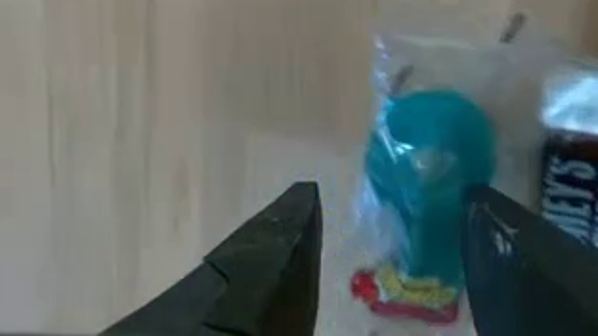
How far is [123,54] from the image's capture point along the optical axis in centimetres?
13.2

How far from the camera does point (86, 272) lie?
16.2cm

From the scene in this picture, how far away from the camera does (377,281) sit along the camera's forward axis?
0.128 m

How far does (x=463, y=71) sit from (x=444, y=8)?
13mm

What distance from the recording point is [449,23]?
0.111 metres

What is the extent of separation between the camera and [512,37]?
10.9 cm

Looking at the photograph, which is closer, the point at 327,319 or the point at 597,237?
the point at 597,237

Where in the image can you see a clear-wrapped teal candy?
(427, 168)

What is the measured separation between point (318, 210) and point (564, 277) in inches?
1.47

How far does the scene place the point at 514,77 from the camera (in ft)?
0.368

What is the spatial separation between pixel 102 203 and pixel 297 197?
70 mm

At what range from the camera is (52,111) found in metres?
0.143

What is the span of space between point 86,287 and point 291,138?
7.2 centimetres

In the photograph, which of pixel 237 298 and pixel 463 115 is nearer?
pixel 237 298

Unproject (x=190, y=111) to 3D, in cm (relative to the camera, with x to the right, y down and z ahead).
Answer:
(-2.3, -1.2, 13.4)

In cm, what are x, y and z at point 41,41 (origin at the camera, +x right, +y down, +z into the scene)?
(-5.6, -2.8, 13.5)

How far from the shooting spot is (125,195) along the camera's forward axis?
0.488 feet
